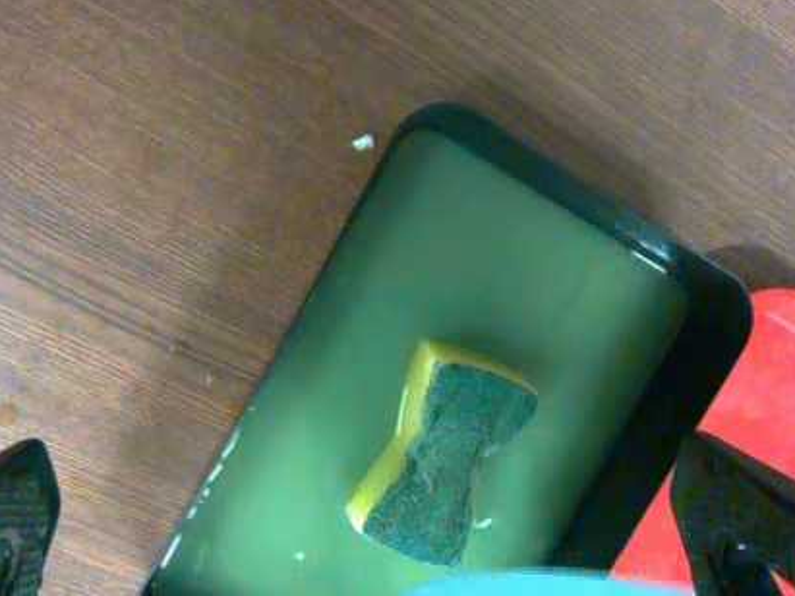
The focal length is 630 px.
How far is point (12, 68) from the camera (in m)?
0.257
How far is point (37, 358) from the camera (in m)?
0.273
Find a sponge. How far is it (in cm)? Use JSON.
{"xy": [469, 399], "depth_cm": 28.0}
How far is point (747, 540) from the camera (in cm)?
7.8
